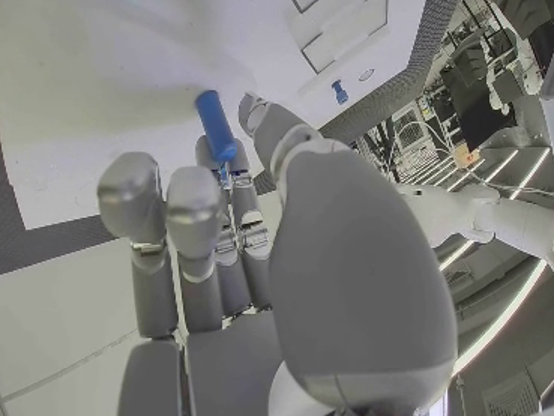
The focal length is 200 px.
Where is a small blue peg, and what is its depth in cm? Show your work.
Pixel: (213, 116)
Edge pixels: (205, 92), (228, 161)
Size in pixels = √((228 - 205)² + (161 - 92)²) = 73 px
Physical size ≈ 4.5 cm
Distance = focal length · physical size / size in pixels = 200 · 4.5 / 73 = 12.3 cm
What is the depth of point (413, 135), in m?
2.535
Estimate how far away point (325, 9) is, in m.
0.109
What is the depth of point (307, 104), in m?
0.236
